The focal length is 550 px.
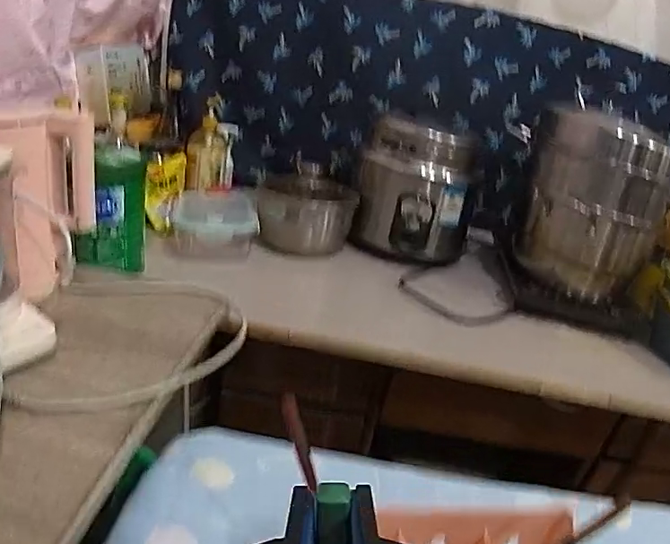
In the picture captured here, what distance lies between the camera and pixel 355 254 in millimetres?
1048

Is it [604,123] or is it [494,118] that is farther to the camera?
[494,118]

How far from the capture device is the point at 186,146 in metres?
1.097

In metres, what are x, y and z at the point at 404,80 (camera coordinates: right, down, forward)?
(0.152, -0.427, 1.162)

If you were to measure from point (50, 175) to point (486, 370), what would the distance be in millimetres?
631

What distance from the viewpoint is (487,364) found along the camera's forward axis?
2.446ft

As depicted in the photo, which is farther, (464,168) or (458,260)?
(458,260)

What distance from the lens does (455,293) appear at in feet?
3.126

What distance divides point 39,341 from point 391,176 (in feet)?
2.141

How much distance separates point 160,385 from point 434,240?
0.618 metres

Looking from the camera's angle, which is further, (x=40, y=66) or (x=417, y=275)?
(x=417, y=275)

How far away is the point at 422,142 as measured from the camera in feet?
3.140

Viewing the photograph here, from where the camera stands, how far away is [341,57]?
3.828 ft

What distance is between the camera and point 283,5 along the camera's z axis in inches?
44.69

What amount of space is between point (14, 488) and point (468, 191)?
34.56 inches

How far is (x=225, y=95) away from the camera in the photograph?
1254 millimetres

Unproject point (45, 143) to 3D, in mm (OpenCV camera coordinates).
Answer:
(-351, -169, 600)

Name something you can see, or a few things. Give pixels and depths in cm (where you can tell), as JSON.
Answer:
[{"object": "dark chopstick", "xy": [300, 444]}, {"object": "rice cooker", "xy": [416, 198], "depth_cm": 97.1}, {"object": "brown-handled utensil", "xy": [578, 539]}]
